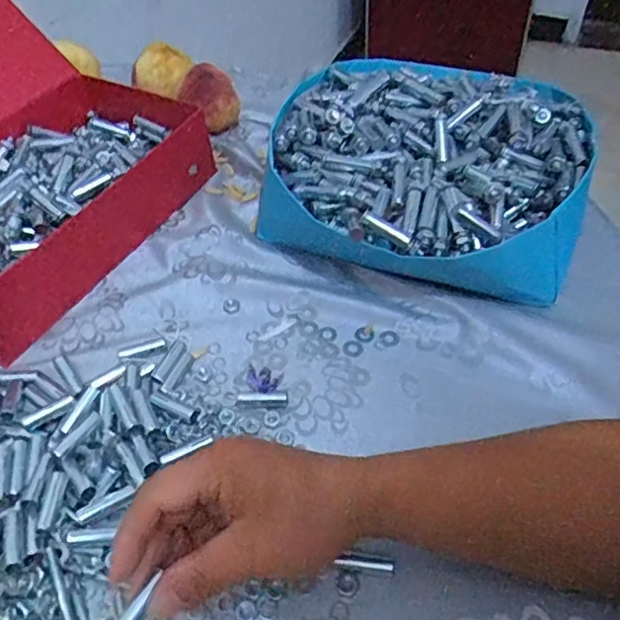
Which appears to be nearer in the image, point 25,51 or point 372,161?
point 372,161

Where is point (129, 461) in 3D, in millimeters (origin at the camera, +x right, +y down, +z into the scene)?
(-127, 107, 418)

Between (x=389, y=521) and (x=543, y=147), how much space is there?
0.365 m

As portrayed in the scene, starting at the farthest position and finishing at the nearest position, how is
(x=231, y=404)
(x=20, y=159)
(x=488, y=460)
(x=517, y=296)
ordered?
(x=20, y=159), (x=517, y=296), (x=231, y=404), (x=488, y=460)

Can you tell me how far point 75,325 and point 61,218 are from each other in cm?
9.4

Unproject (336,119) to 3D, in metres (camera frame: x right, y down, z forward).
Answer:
(0.022, -0.163, 0.511)

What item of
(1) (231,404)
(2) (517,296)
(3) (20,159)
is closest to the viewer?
(1) (231,404)

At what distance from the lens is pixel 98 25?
1.232 m

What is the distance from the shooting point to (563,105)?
0.548 m

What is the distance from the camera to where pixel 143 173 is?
0.616m

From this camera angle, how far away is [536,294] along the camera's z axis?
498mm

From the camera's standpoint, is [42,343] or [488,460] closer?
[488,460]

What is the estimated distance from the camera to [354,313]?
0.517m

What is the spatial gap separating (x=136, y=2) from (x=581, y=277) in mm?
1043

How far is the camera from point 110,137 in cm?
64.7

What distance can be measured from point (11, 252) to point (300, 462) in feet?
1.129

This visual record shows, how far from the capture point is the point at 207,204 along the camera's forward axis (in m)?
0.617

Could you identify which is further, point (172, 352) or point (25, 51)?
point (25, 51)

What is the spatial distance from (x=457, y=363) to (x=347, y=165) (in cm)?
18.8

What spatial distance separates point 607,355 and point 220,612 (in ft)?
1.152

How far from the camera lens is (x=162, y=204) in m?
0.646

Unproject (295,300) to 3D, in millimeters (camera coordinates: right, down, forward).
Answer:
(-13, -8, 527)

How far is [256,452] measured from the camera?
0.319 m
